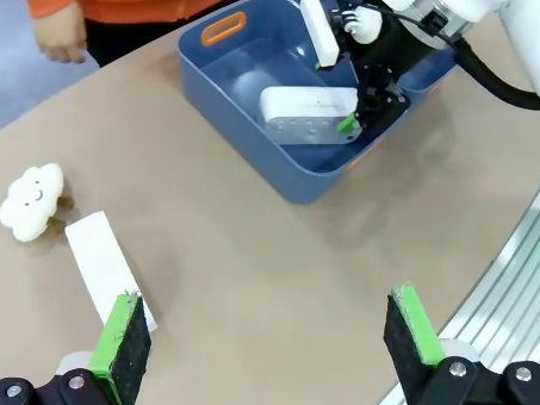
[request] Tell me if the spot at pixel 165,37 is nearer to the camera than 2 m. (Y/N)
[reply] Y
[request] The spot at pixel 167,348 is less than 0.7 m from camera, true? (Y/N)
[reply] Y
[request] What's the distance to the spot at pixel 198,29 from the camera position, in metres? Leave out the unit.
[reply] 0.554
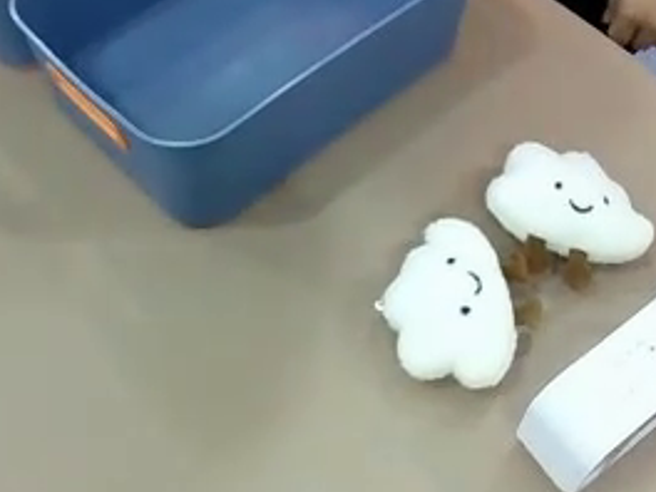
[request] Tell me if the spot at pixel 619,147 is nearer to the camera than 0.4 m. (Y/N)
[reply] N
[request] The spot at pixel 448,401 is less than 0.8 m from camera, true? (Y/N)
[reply] Y
[request] What's the distance to the spot at pixel 359,88 from the camera position, in metres? Leave out the unit.
[reply] 0.570
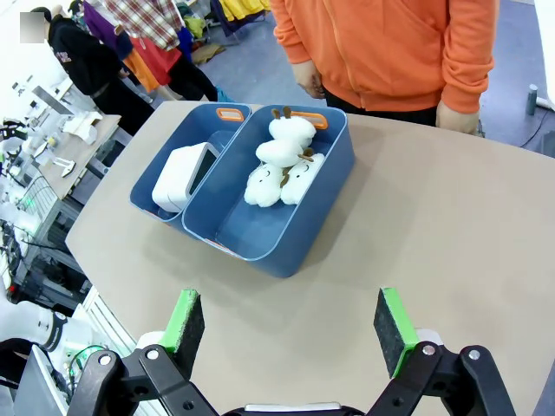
[request] Tell me if the spot at pixel 90,141 is nearer to the camera than 1 m. (Y/N)
[reply] N
[request] The spot at pixel 343,347 is less than 0.2 m from camera, true? (Y/N)
[reply] N
[request] What's the distance to the spot at pixel 119,152 from the camera position, in metres? Leave out the unit.
[reply] 2.203
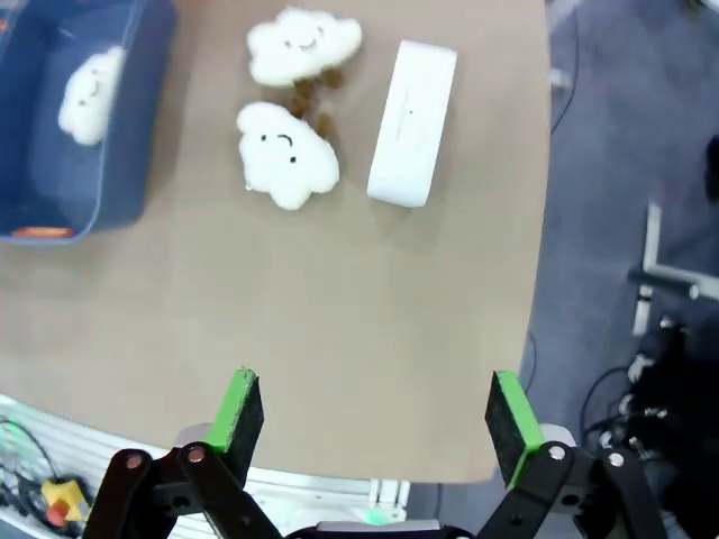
[request] Tell me if the spot at pixel 85,310 is nearer to the camera than 0.9 m. (Y/N)
[reply] Y
[request] The spot at pixel 628,197 is less than 2 m from camera, true? (Y/N)
[reply] Y
[request] What's the distance to the spot at pixel 192,181 from the camera position, in metres? Leave out the unit.
[reply] 0.369
